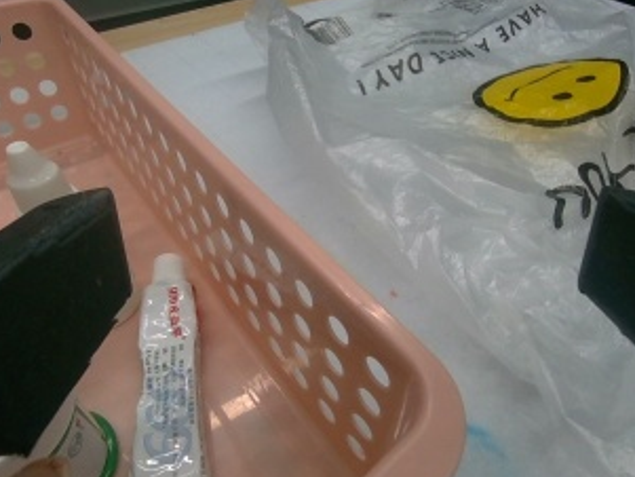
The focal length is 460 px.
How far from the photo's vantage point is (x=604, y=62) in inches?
12.74

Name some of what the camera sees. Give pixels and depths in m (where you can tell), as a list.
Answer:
- tube (169, 391): 0.163 m
- green ring (110, 452)

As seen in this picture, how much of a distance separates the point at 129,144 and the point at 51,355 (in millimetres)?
179

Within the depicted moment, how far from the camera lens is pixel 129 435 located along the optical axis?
16.8cm

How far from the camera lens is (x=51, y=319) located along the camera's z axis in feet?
0.21

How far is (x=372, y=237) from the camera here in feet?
0.78

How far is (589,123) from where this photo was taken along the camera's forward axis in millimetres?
282

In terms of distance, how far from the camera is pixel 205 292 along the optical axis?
0.688 feet

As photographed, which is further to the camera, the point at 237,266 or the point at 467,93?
the point at 467,93

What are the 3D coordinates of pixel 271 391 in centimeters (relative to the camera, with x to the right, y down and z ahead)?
(-1.8, 5.9, 17.9)

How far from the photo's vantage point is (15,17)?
23.6 centimetres

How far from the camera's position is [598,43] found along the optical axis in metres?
0.39

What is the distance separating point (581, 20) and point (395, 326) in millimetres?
425

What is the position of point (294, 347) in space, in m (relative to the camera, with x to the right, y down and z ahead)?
(-0.008, 0.036, 0.153)

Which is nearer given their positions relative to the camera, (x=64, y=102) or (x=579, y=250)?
(x=579, y=250)

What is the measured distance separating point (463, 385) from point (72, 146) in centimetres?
25.9

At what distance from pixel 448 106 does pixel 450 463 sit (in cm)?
27.2
